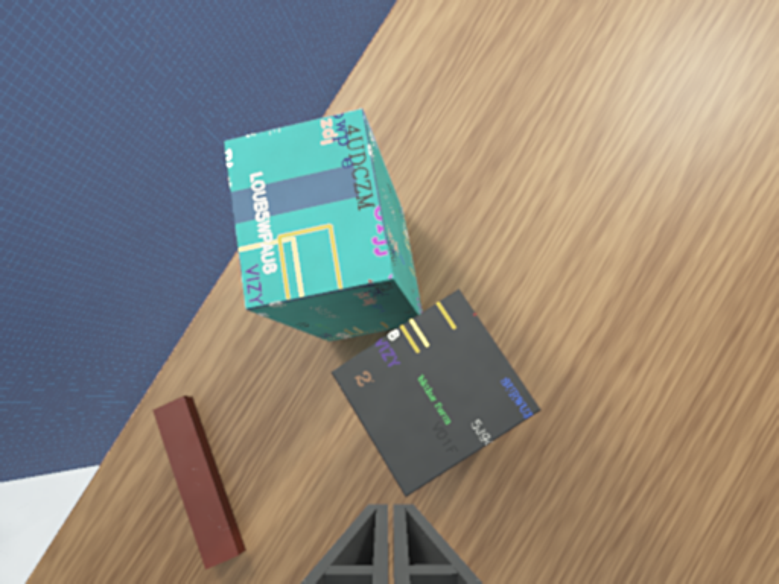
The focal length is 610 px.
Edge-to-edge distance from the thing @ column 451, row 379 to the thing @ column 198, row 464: 15 centimetres
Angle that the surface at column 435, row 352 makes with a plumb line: 90 deg
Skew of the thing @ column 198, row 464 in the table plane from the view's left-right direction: 66 deg
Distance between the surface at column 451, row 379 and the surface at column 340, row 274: 9 centimetres
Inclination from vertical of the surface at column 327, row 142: 90 deg
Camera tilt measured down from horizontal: 77 deg
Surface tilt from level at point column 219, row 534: 0 deg
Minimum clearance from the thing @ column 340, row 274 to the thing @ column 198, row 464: 12 centimetres
